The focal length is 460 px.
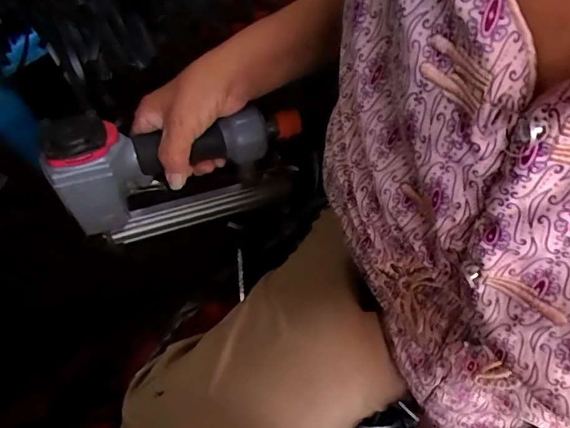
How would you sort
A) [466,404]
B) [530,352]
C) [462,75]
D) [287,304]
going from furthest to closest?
[287,304] → [466,404] → [530,352] → [462,75]

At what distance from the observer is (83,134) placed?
38.4cm

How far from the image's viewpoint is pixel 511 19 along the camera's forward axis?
16.8cm

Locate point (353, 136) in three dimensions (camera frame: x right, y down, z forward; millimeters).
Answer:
(43, -48, 290)

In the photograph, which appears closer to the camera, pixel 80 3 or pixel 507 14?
pixel 507 14

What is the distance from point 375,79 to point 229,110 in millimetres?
196

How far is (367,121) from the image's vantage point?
0.26 m

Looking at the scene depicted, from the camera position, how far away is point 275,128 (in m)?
0.47

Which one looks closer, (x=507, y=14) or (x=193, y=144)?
(x=507, y=14)

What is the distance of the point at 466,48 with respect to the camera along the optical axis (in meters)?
0.18

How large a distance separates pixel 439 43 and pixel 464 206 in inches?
2.80

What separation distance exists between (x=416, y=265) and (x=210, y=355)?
0.568 ft

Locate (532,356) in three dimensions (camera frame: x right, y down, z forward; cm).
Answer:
(11.3, 6.5, 21.2)

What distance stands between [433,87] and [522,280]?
0.09 m

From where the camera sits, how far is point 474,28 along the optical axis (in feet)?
0.56

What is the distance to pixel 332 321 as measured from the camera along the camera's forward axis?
1.227 ft

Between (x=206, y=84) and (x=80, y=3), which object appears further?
(x=80, y=3)

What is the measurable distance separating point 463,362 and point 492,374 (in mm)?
17

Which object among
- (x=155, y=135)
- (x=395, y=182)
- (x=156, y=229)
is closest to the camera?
(x=395, y=182)

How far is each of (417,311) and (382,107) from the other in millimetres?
130

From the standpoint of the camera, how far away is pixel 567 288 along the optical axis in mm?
194

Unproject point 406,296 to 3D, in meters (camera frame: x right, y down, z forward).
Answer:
(0.077, 0.053, 0.295)

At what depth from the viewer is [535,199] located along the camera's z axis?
0.18 meters
